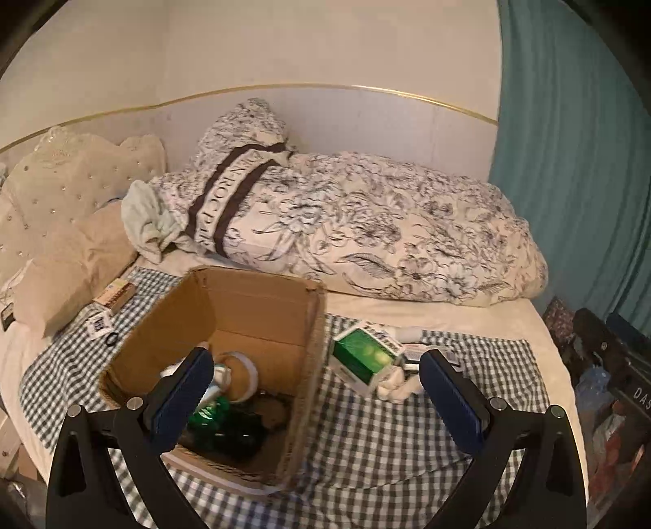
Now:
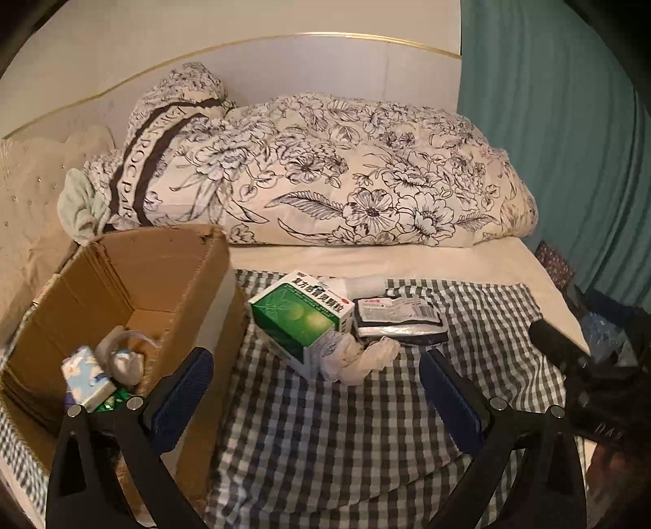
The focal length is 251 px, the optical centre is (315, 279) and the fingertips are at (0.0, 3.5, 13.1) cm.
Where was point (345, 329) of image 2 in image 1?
[396, 364]
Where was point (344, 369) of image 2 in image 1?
[394, 391]
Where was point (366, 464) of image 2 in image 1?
[403, 457]
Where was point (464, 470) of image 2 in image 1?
[467, 466]
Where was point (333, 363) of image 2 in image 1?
[386, 387]
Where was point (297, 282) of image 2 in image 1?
[367, 328]
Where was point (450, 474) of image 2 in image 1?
[458, 469]
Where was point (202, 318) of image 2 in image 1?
[307, 352]
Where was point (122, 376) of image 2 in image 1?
[220, 385]
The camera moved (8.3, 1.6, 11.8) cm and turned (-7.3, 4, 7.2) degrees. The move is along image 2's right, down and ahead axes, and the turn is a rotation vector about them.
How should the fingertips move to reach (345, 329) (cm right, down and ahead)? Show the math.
Same point in image 1: (396, 364)
Lens distortion: too large to triangulate
Estimated depth ≈ 27.7 cm
Right of the camera ≈ 3.4 cm
Down from the camera ≈ 5.7 cm
From the fingertips = (right, down, depth) - fingertips = (3.4, 5.7, 27.7) - (0.0, 3.5, 13.1) = (3.4, 2.2, 14.6) cm
Is that point where the fingertips would close? no
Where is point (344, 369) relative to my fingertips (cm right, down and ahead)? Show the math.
Same point in image 1: (394, 391)
Lens distortion: too large to triangulate
Estimated depth ≈ 24.7 cm
Right of the camera ≈ 3.0 cm
Down from the camera ≈ 9.4 cm
From the fingertips = (right, down, depth) - fingertips = (3.0, 9.4, 24.7) - (0.0, 3.5, 13.1) = (3.0, 5.9, 11.6) cm
Is that point where the fingertips would close? no
